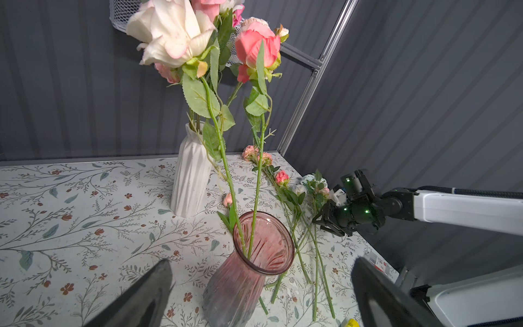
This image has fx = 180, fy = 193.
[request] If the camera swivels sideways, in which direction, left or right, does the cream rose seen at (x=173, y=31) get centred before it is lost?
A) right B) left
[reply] B) left
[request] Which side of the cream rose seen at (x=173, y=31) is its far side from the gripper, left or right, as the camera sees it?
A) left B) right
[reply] A) left
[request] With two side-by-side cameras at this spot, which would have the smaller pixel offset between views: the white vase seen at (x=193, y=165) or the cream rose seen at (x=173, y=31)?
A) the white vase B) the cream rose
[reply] A) the white vase
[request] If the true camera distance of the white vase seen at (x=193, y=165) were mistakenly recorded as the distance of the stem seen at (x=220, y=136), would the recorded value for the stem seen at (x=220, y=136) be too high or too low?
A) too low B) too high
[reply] B) too high
